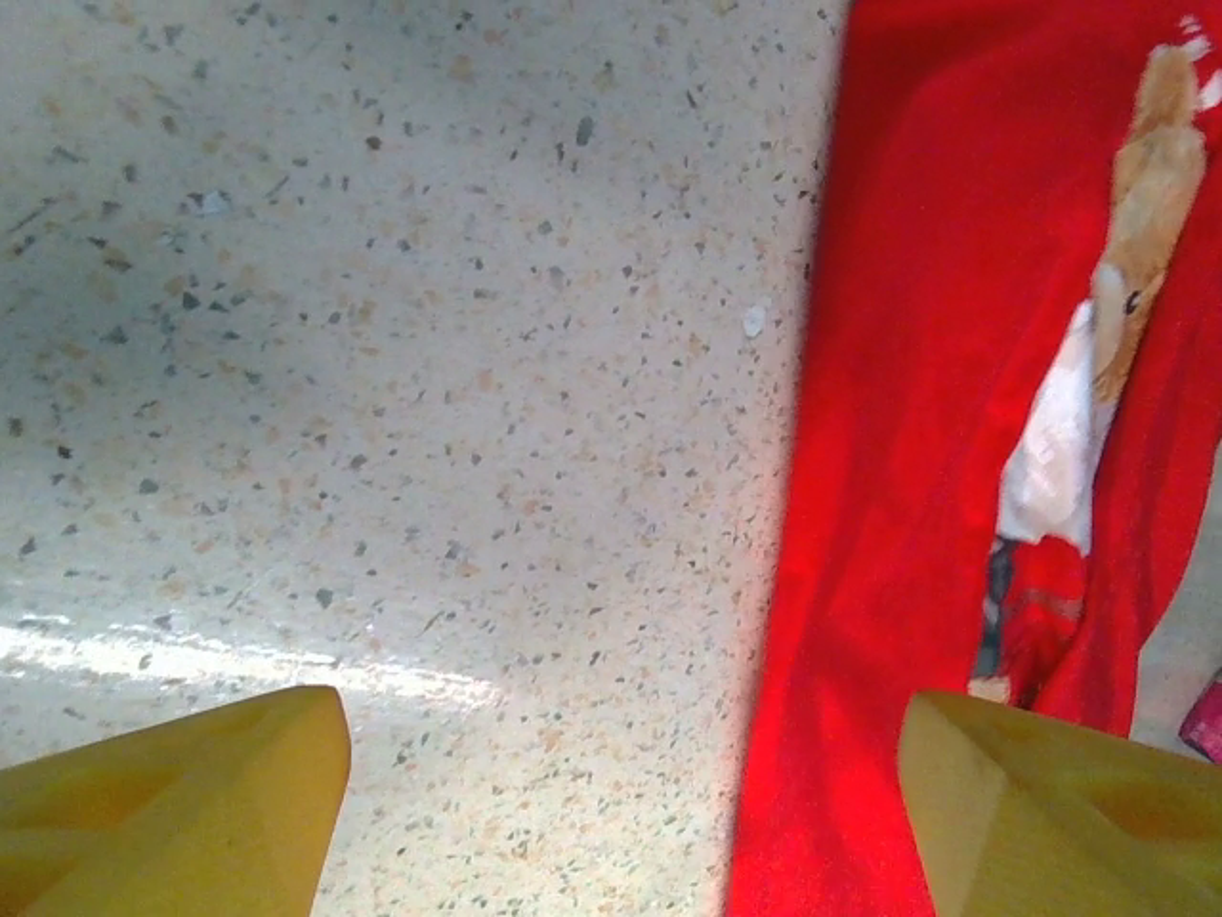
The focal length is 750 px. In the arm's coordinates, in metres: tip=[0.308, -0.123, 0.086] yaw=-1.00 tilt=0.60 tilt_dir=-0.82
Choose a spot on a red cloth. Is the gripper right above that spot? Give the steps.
Red cloth: at (982, 113)
Going straight down, the gripper lands at: (417, 514)
Error right in the image ≈ 0.153 m
Error up in the image ≈ 0.079 m
Image right, in the arm's axes = (cos(yaw), sin(yaw)) = (cos(-1.00), sin(-1.00)) = (0.540, -0.841)
Image up, in the arm's axes = (-sin(yaw), cos(yaw)) = (0.841, 0.540)
Move = error right × image right + error up × image up = 0.153 × (0.540, -0.841) + 0.079 × (0.841, 0.540) = (0.149, -0.086) m
Goal = tip + move = (0.308, -0.123) + (0.149, -0.086) = (0.457, -0.209) m
Distance to move = √(0.149² + (-0.086)²) = 0.172 m
Lined up (within 0.02 m)? 0.172 ≥ 0.02, so no
